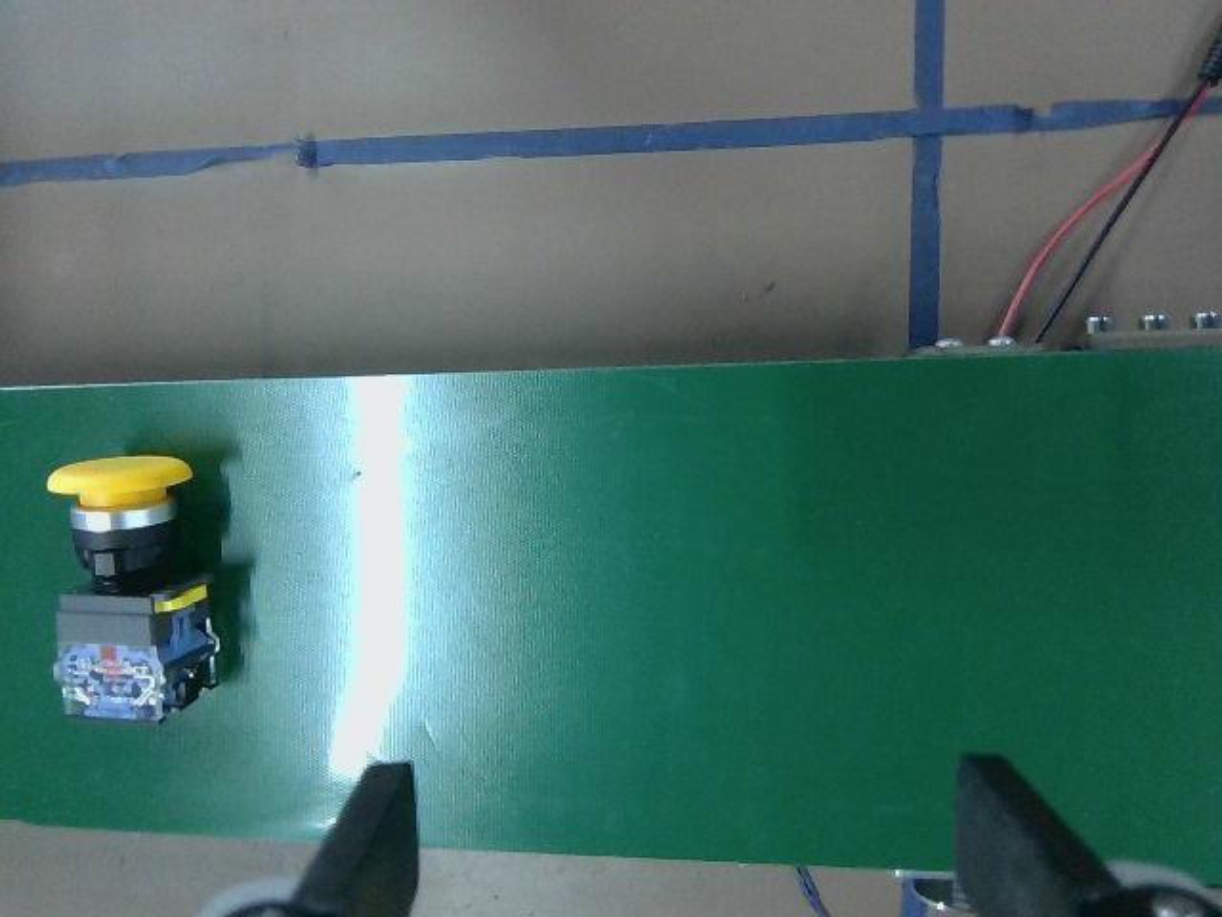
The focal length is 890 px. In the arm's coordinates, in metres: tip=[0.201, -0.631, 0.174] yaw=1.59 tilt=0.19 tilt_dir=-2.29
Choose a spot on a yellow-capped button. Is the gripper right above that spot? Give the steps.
Yellow-capped button: at (125, 482)
Where the gripper would land: (708, 654)
Error right in the picture ~ -0.179 m
Error up in the picture ~ 0.056 m
Picture right, in the arm's axes = (cos(yaw), sin(yaw)) = (cos(1.59), sin(1.59)) = (-0.019, 1.000)
Picture up, in the arm's axes = (-sin(yaw), cos(yaw)) = (-1.000, -0.019)
Move = error right * picture right + error up * picture up = -0.179 * (-0.019, 1.000) + 0.056 * (-1.000, -0.019) = (-0.053, -0.180) m
Goal = tip + move = (0.201, -0.631) + (-0.053, -0.180) = (0.148, -0.811) m
Distance to move = sqrt((-0.053)**2 + (-0.180)**2) = 0.188 m
Lined up (within 0.02 m)? 0.188 >= 0.02, so no
